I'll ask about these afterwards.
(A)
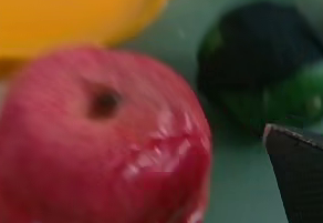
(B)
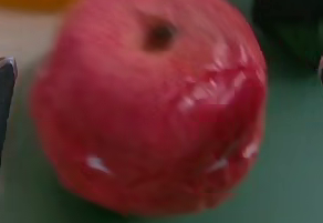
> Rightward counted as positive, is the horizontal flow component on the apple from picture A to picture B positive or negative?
positive
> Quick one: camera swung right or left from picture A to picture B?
left
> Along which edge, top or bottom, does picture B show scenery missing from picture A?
bottom
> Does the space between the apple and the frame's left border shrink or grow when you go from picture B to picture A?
shrink
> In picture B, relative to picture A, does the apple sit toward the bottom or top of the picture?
top
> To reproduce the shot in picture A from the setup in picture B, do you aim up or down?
up
